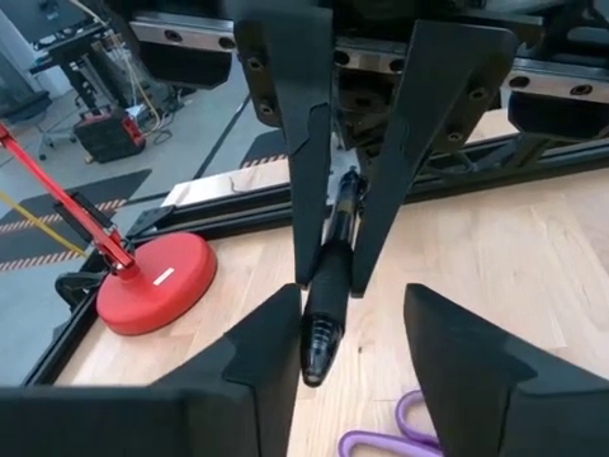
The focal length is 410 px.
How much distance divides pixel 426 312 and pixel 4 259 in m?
3.597

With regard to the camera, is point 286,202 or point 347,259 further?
point 286,202

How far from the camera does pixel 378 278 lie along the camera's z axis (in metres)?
0.393

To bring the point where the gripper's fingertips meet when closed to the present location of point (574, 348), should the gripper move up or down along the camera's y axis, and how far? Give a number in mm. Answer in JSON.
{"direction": "down", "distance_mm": 64}

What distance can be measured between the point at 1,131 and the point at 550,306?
59.2 centimetres

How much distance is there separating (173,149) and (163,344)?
10.979ft

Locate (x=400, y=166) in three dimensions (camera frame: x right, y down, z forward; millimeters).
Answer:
(27, -17, 114)

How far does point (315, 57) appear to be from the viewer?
0.116m

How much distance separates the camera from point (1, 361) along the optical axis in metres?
2.041

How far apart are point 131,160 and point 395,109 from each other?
3908mm

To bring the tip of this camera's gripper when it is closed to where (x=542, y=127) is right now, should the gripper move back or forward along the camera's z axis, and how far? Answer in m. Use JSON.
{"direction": "forward", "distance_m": 0.045}

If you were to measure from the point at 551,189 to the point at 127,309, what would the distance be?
0.463m

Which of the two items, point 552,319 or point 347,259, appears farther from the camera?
point 552,319

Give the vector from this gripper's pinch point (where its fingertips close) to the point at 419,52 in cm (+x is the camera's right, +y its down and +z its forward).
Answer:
(1.8, -6.8, 0.2)

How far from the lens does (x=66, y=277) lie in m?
0.530

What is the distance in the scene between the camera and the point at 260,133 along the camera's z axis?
3.096m

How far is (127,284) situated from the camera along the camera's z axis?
483mm

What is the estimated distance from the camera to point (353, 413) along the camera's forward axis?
299 millimetres

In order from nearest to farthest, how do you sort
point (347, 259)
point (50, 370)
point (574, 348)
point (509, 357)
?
point (509, 357)
point (347, 259)
point (574, 348)
point (50, 370)

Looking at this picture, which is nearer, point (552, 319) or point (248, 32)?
point (248, 32)

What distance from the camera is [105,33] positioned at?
411.3 cm

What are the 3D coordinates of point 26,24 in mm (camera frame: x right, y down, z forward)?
(-2562, -1875, 3845)

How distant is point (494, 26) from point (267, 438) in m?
0.123

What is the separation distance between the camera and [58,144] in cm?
490.0

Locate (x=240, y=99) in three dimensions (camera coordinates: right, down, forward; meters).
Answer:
(-0.603, -1.216, 3.911)

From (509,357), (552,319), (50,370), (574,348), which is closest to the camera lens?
(509,357)

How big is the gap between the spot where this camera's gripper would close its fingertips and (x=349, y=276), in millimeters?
8
